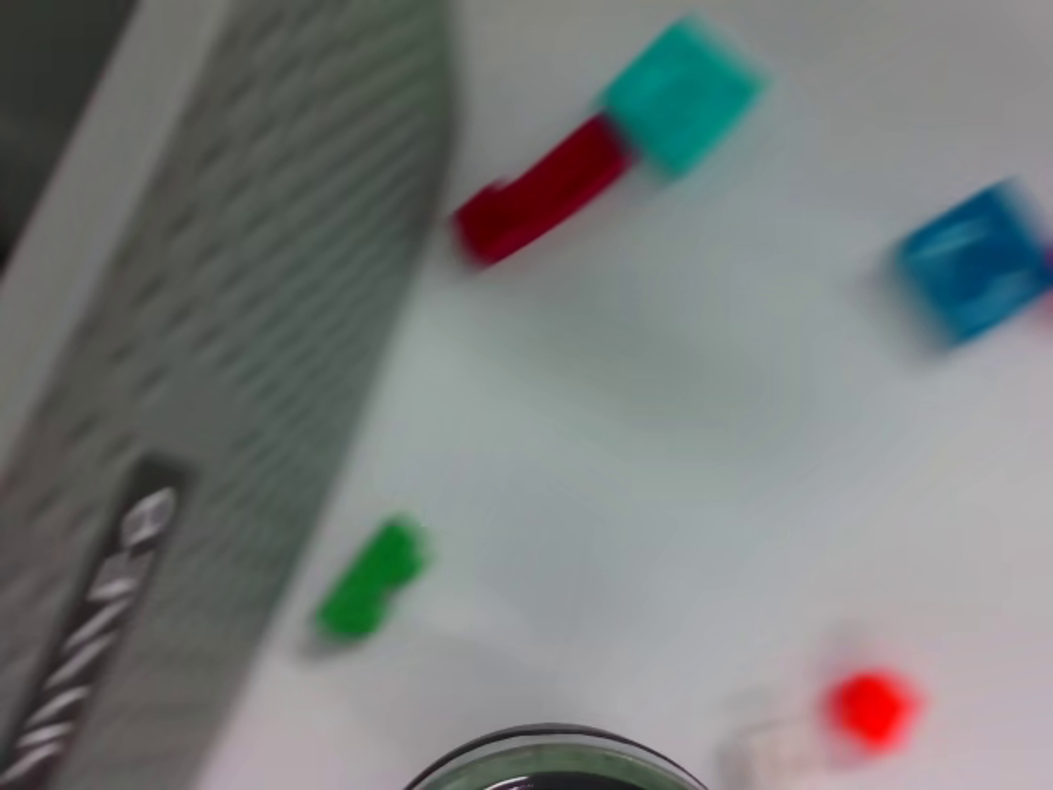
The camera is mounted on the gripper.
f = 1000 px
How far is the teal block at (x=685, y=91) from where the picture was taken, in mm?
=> Depth: 273 mm.
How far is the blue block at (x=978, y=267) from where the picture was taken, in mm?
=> Depth: 259 mm.
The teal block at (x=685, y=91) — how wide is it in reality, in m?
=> Around 0.036 m, I'd say.
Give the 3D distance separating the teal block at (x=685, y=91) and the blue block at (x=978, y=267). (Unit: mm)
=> It's about 89 mm.
